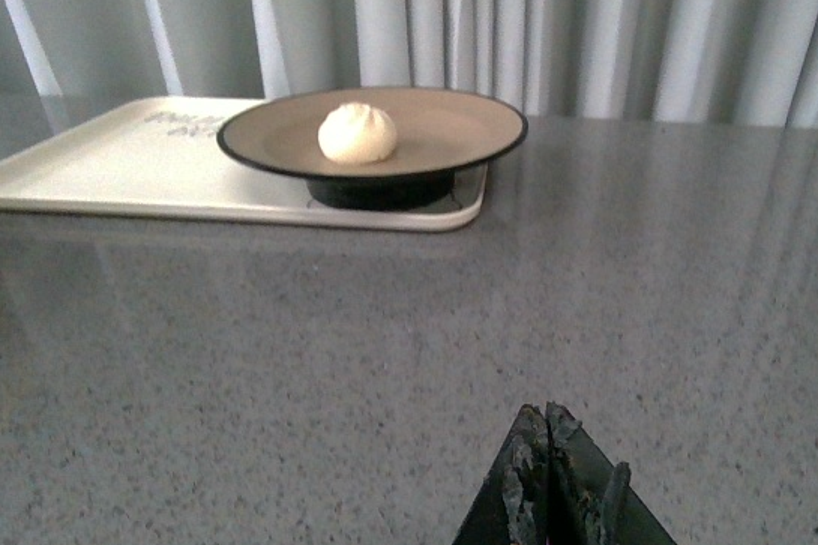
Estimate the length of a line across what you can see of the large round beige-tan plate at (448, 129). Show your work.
Real size: about 22.1 cm
Edge pixels: (218, 135), (524, 135)
Size in the image = 524 - 218 = 306 px
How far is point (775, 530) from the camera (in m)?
0.21
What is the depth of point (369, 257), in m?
0.38
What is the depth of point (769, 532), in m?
0.21
